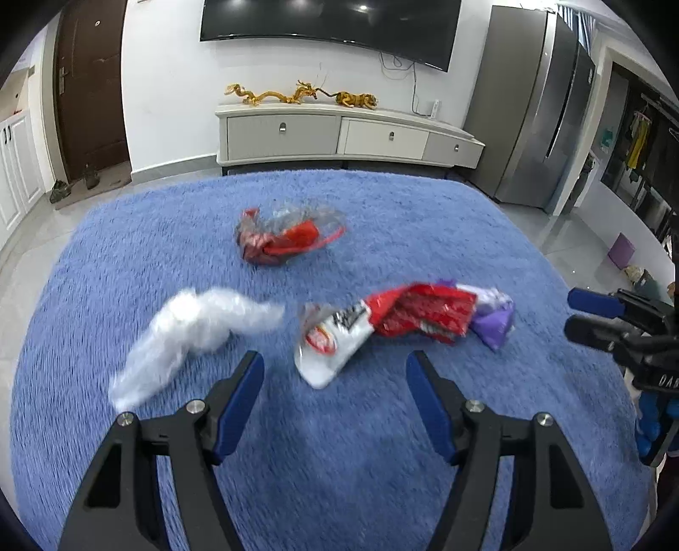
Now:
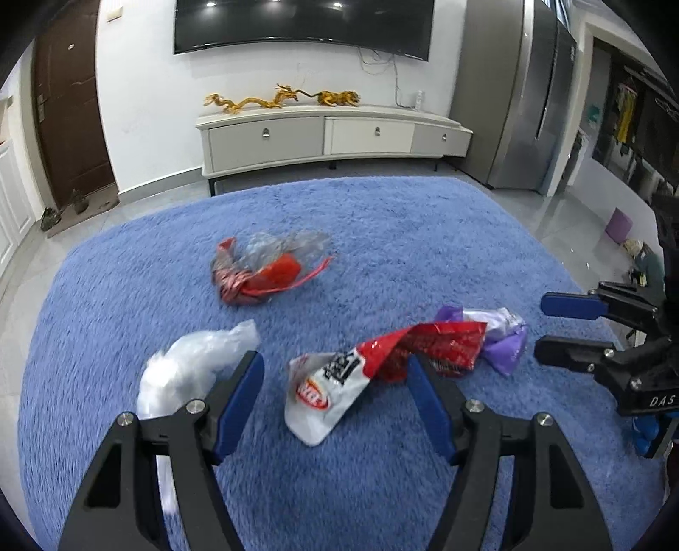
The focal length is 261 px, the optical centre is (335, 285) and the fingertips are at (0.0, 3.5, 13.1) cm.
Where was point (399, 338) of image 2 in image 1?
[399, 294]
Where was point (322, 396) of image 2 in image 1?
[330, 341]
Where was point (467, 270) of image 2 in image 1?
[464, 258]
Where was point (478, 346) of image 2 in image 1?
[469, 315]
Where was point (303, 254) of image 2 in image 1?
[322, 224]
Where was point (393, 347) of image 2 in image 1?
[394, 304]
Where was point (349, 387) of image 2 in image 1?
[355, 334]
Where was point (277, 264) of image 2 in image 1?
[299, 227]
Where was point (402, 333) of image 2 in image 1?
[402, 290]
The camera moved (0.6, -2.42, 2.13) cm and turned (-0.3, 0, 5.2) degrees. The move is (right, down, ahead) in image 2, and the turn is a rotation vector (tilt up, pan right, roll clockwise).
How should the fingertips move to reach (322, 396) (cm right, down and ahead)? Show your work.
Same point in image 1: (330, 341)
Lens distortion: too large to triangulate
Depth ≈ 11.9 cm
Right of the camera ≈ -0.6 cm
Down from the camera ≈ 5.4 cm
From the fingertips = (right, down, depth) - fingertips = (-0.6, 5.4, 11.9) - (0.0, 3.5, 13.1) = (-0.6, 1.9, -1.2) cm
If I closed now, would that point be between the fingertips? maybe
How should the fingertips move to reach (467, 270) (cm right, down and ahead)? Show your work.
Same point in image 1: (464, 258)
Lens distortion: too large to triangulate
Depth ≈ 20.5 cm
Right of the camera ≈ 11.4 cm
Down from the camera ≈ -1.3 cm
From the fingertips = (right, down, depth) - fingertips = (11.4, -1.3, 20.5) - (0.0, 3.5, 13.1) = (11.4, -4.8, 7.4) cm
If I closed now, would that point be between the fingertips? no
